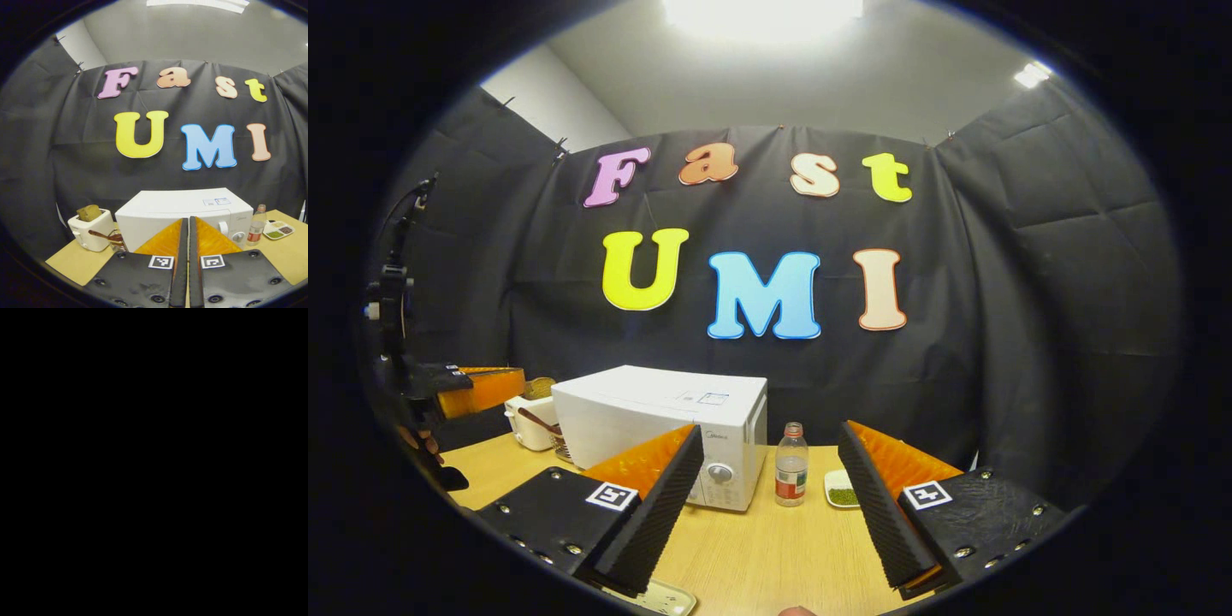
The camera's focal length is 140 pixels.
- For this image, determine the depth of pixel (240,103). (in centimetres)
= 83.9
- For this image, determine the depth of pixel (139,99). (in centimetres)
= 93.0
- For this image, determine the depth of the white toaster near (96,242). (in centimetres)
= 43.6
- For this image, determine the depth of the white microwave near (179,207). (in centimetres)
= 41.5
